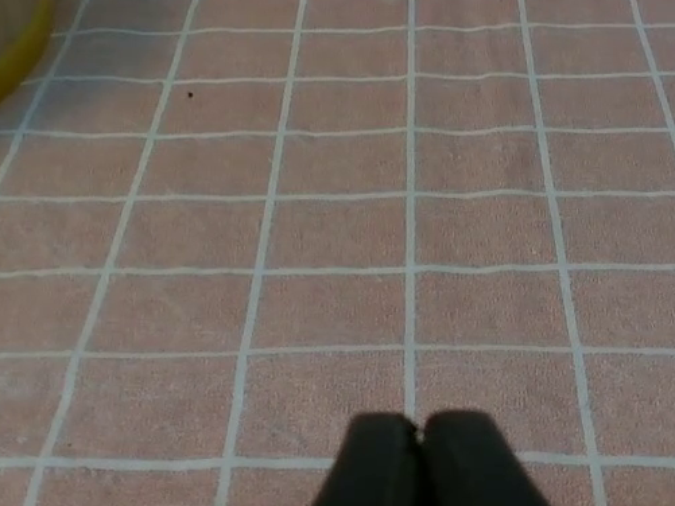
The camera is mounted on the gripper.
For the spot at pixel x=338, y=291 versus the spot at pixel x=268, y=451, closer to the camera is the spot at pixel x=268, y=451.
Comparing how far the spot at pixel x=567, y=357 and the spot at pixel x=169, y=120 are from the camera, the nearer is the spot at pixel x=567, y=357.
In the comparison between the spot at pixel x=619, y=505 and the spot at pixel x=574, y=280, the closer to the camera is the spot at pixel x=619, y=505.
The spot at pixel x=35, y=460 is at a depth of 0.33 meters.
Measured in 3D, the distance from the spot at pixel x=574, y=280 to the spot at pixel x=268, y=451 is 0.11 meters.
